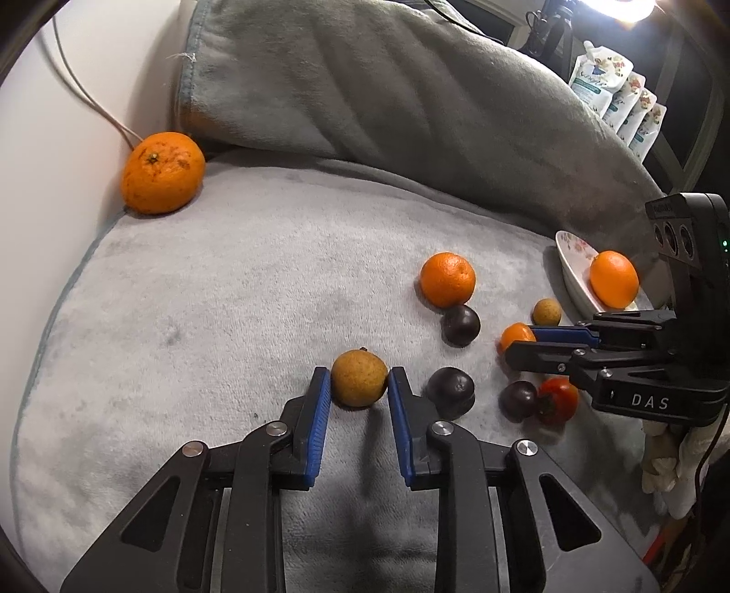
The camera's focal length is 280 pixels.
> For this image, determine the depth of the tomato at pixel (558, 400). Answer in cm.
12.9 centimeters
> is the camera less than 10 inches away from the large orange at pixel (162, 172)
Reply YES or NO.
YES
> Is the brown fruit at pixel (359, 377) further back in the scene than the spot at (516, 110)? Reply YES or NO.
NO
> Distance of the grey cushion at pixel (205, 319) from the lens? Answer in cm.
13.3 centimeters
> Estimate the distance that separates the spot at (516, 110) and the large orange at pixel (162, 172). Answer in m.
0.311 meters
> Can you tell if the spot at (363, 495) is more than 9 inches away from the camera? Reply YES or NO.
NO
